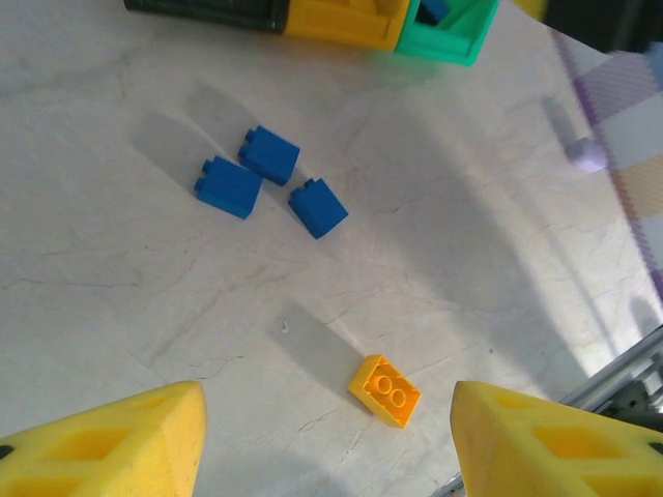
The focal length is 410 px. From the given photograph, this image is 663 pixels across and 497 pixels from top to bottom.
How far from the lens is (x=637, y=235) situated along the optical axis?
0.67 metres

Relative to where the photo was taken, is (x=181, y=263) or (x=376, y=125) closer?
(x=181, y=263)

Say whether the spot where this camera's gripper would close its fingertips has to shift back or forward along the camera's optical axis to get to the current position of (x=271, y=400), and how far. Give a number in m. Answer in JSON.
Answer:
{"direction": "forward", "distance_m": 0.188}

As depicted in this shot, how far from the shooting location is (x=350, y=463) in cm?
29.7

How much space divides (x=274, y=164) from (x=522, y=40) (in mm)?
501

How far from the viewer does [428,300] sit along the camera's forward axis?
37.5cm

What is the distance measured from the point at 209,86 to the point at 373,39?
0.538ft

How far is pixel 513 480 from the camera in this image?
0.212 feet

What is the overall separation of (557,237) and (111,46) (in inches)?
20.21

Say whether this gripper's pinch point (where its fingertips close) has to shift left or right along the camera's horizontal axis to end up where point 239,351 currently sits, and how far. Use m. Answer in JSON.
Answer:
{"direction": "left", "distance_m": 0.060}

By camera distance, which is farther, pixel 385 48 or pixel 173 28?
pixel 385 48

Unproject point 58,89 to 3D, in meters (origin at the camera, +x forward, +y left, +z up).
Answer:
(0.265, 0.176, 0.106)

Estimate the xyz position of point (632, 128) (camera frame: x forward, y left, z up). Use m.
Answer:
(0.652, -0.497, 0.196)

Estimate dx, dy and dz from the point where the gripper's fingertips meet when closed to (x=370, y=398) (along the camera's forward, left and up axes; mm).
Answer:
(203, -32, -73)

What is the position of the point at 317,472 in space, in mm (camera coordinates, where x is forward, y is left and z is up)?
(283, 6, -156)

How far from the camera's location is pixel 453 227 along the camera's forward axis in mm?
416

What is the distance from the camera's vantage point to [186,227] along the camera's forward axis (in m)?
0.28

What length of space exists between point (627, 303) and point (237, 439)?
551mm

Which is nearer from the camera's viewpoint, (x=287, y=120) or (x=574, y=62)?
(x=287, y=120)

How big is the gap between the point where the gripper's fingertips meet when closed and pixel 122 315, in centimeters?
20.1

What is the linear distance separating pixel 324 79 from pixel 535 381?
37.0cm

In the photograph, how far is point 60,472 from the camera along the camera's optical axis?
2.25 inches

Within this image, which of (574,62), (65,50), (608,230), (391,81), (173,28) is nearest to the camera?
(65,50)

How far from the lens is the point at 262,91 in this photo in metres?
0.34

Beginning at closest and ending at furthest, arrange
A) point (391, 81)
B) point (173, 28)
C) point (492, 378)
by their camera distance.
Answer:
point (173, 28)
point (492, 378)
point (391, 81)

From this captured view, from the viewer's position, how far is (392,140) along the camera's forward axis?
40.6 cm

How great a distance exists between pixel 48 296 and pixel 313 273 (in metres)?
0.18
